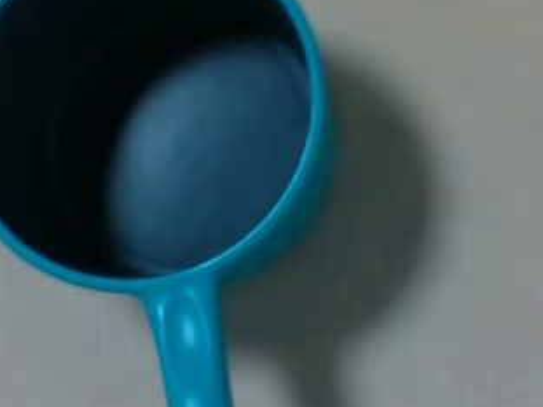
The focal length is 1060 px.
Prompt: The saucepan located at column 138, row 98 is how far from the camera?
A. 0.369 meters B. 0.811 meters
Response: A

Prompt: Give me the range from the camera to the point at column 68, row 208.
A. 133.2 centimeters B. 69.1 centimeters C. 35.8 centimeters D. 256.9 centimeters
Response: C

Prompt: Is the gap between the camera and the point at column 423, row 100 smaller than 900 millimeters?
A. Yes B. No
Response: A

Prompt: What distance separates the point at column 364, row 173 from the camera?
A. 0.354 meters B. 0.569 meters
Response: A

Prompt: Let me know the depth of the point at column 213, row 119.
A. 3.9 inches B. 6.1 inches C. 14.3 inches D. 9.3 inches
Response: C

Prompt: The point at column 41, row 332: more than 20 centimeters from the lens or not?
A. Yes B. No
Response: A

